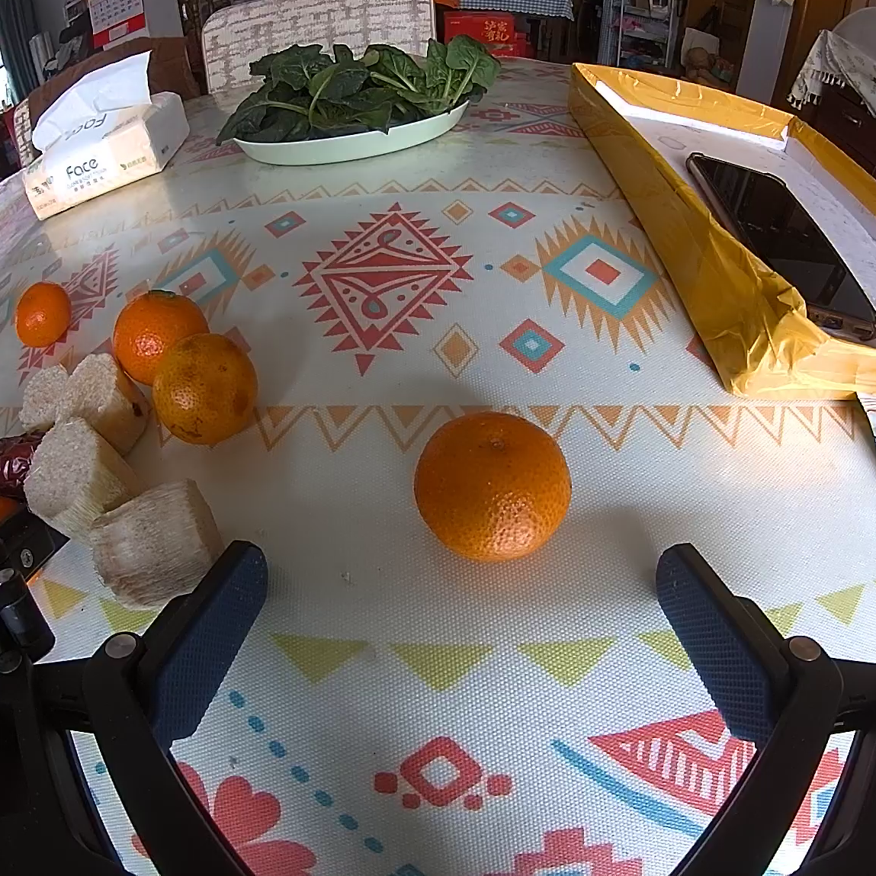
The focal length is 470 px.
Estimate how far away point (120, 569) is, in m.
0.085
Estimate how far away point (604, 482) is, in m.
0.128
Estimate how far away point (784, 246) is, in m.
0.187
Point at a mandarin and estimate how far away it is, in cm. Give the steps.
Pixel: (491, 482)
Edge pixels: (422, 452), (560, 521)
Span in the image = √((560 - 422)² + (521 - 452)²) = 154 px
True span ≈ 3.4 cm
Distance from the camera = focal length · true span / span in the image = 470 · 3.4 / 154 = 10.4 cm
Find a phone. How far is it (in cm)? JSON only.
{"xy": [758, 210], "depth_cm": 20.7}
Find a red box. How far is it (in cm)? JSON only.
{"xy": [491, 27], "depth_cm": 151.0}
